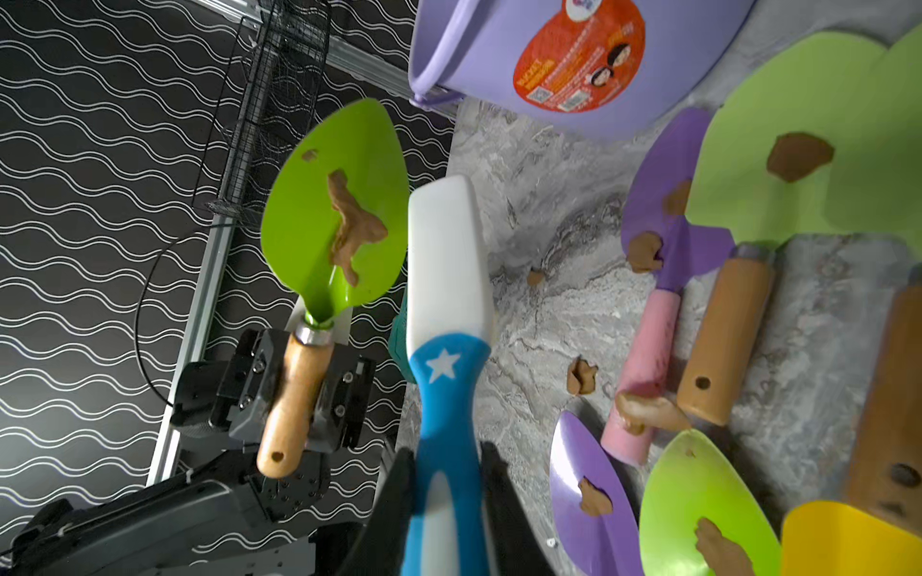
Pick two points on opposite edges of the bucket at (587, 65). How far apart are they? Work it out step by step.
Real size ≈ 21.7 cm
Edge pixels: (408, 70), (708, 70)
Size in pixels = 708 - 408 = 300 px
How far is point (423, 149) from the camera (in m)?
0.755
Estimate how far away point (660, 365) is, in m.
0.194
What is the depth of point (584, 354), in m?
0.272
